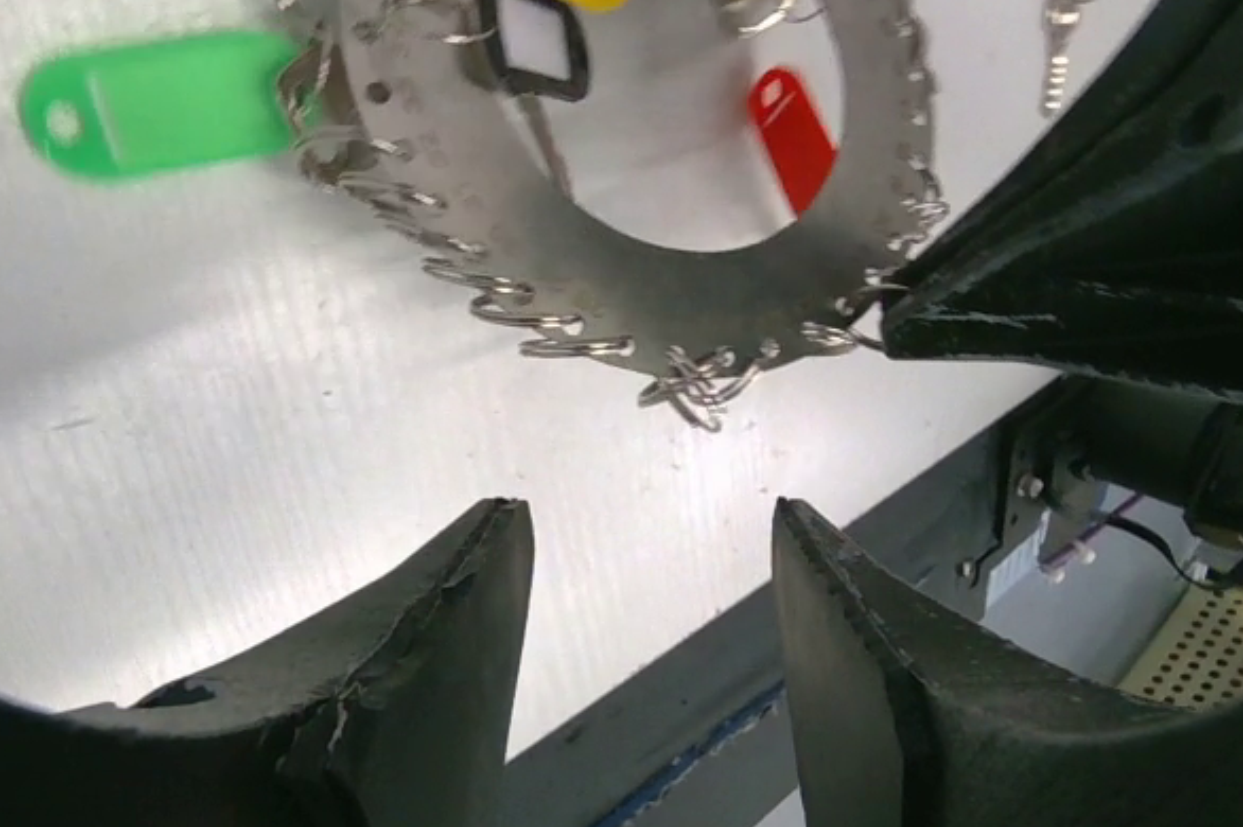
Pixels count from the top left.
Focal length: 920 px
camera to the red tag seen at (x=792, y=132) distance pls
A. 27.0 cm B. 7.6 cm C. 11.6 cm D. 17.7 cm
A

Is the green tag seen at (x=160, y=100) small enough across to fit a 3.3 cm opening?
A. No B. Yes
B

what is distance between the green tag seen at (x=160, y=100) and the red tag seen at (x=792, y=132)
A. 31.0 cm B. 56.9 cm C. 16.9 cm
C

